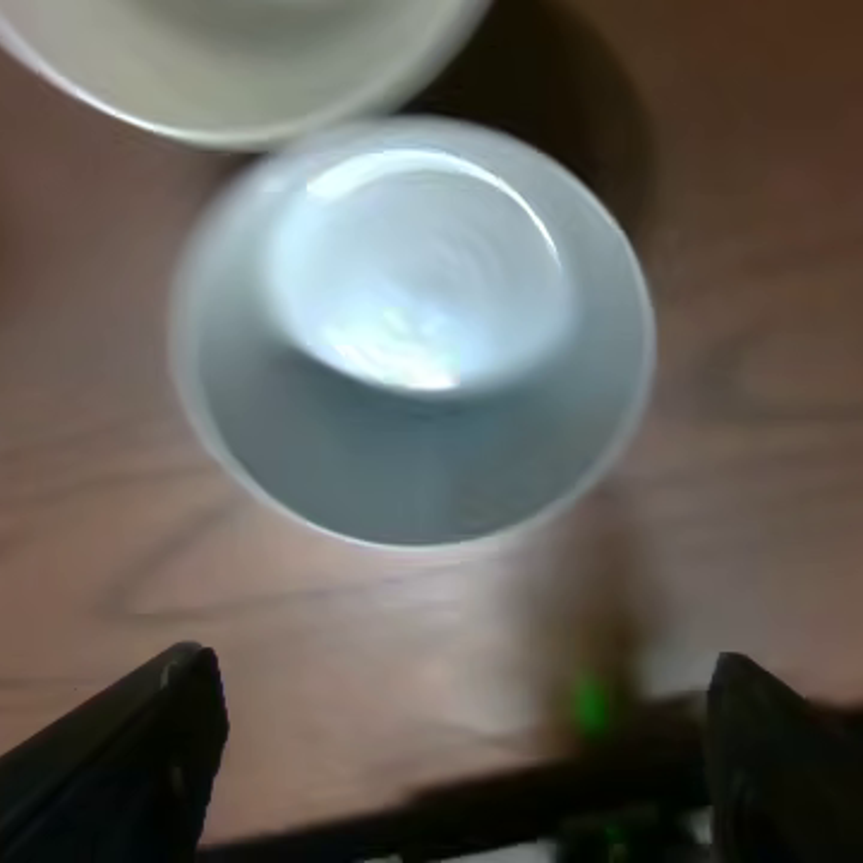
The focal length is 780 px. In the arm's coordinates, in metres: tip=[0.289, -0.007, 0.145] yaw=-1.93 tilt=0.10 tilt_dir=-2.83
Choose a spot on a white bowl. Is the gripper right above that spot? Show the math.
White bowl: pixel (408, 226)
Where the gripper would land: (425, 290)
Error right in the image ≈ -0.005 m
Error up in the image ≈ 0.019 m
Image right, in the arm's axes = (cos(yaw), sin(yaw)) = (cos(-1.93), sin(-1.93)) = (-0.352, -0.936)
Image up, in the arm's axes = (-sin(yaw), cos(yaw)) = (0.936, -0.352)
Move = error right * image right + error up * image up = -0.005 * (-0.352, -0.936) + 0.019 * (0.936, -0.352) = (0.020, -0.002) m
Goal = tip + move = (0.289, -0.007) + (0.020, -0.002) = (0.309, -0.009) m
Distance to move = sqrt(0.020^2 + (-0.002)^2) = 0.02010 m
Lined up (within 0.02 m)? 0.02010 >= 0.02, so no
